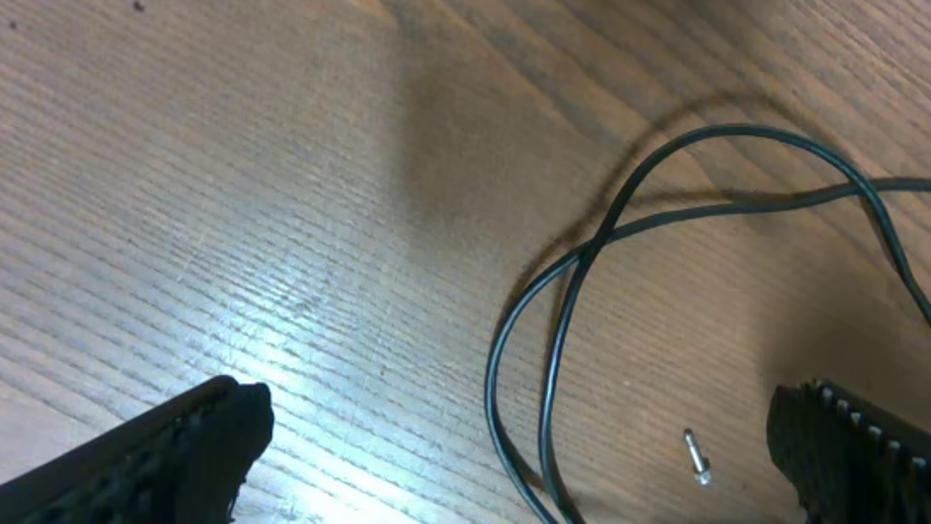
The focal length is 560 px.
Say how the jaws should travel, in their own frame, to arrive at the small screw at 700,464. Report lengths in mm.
right by 78 mm, down by 131 mm, forward by 98 mm
